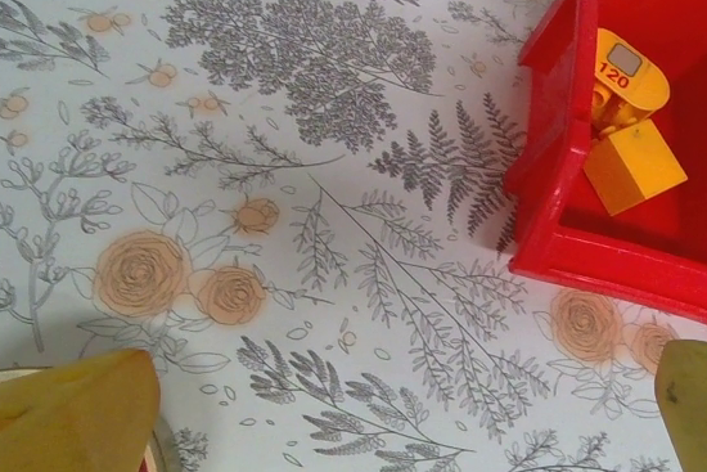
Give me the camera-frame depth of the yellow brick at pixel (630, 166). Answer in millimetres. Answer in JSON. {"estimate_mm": 259}
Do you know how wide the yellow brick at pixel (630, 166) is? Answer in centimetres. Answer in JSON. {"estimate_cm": 4}
